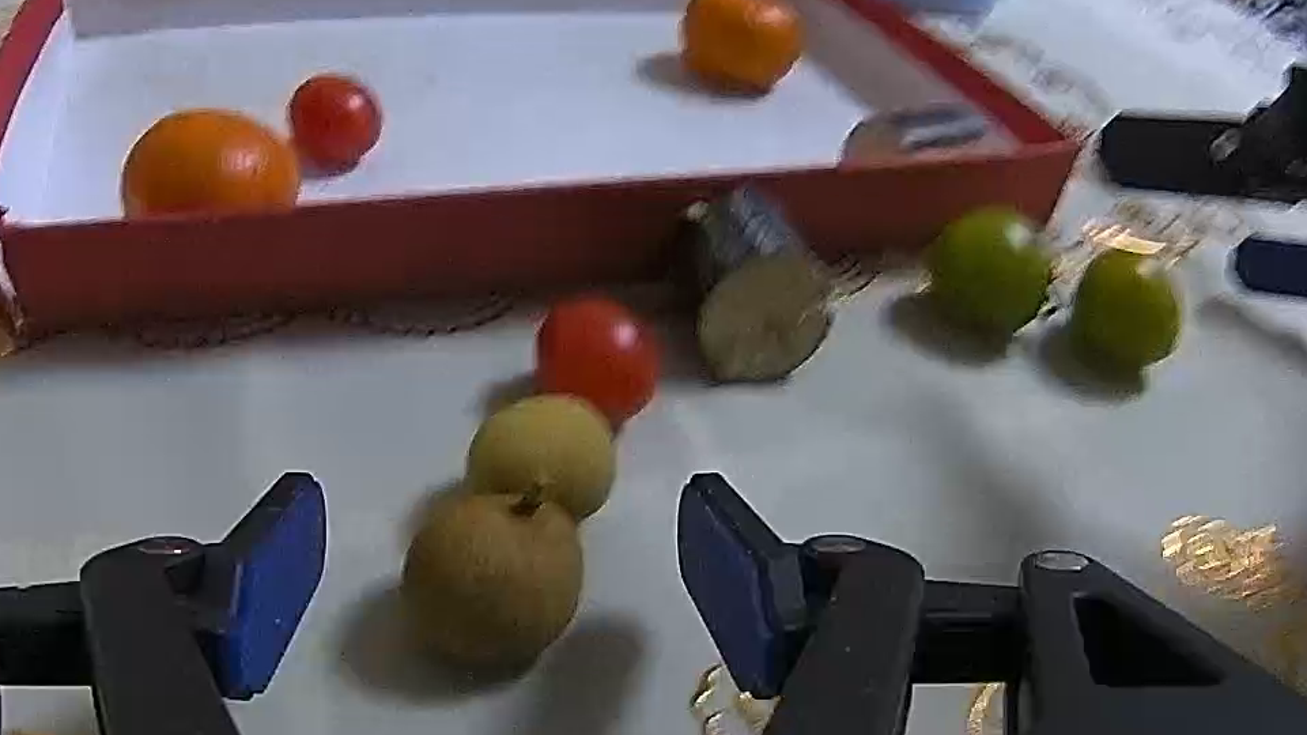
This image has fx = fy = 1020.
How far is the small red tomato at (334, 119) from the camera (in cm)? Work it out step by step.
Actual span ≈ 2.9 cm
Endpoints: (331, 74), (339, 173)
Span in the image = √((339 − 331)² + (173 − 74)²) = 99 px
Distance = focal length × actual span / span in the image = 1020 × 2.9 / 99 = 29.9 cm
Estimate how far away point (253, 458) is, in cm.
19.7
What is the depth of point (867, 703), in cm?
7.0
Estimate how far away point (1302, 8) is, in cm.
112.7
